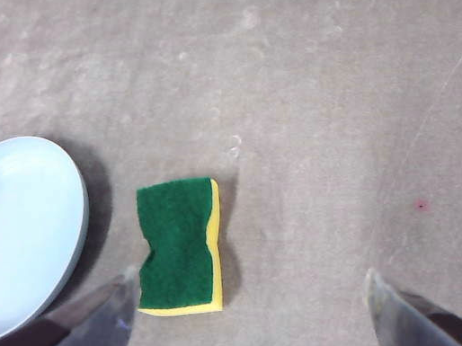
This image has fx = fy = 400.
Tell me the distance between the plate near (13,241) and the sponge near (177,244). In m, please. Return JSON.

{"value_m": 0.196}

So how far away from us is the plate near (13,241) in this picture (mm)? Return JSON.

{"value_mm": 395}

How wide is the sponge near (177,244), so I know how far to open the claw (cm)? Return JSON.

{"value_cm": 5.4}

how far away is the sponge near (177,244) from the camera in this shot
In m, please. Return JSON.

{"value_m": 0.305}

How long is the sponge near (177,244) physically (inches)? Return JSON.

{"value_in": 4.0}

